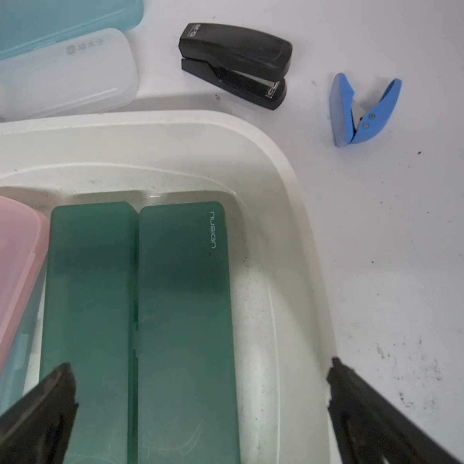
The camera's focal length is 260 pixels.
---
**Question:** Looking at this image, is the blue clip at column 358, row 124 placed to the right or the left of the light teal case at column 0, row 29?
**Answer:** right

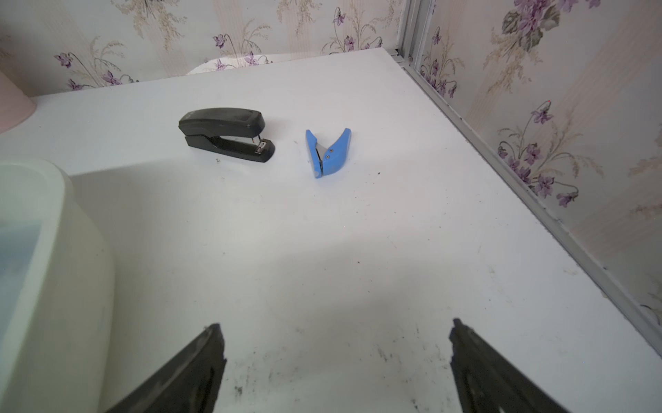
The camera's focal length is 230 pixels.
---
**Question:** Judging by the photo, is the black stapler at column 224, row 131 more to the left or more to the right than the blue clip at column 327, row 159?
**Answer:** left

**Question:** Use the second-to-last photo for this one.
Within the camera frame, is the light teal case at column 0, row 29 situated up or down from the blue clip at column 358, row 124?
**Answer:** up

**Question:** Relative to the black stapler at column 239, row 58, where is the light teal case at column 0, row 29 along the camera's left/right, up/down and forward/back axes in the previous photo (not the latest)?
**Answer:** left: 0.251 m; up: 0.069 m; forward: 0.063 m

